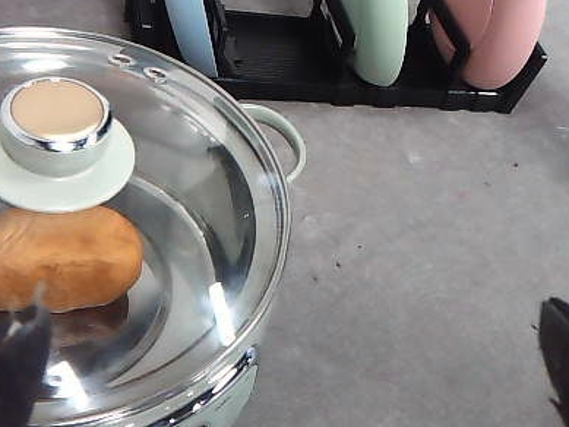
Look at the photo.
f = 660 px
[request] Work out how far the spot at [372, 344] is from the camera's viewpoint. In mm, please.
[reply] 492 millimeters
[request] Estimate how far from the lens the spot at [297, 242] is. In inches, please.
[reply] 21.0 inches
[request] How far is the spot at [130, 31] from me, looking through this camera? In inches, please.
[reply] 25.2 inches
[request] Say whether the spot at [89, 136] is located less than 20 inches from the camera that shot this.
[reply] yes
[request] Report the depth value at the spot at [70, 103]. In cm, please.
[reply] 30.0 centimeters
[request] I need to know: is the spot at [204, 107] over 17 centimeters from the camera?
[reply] yes
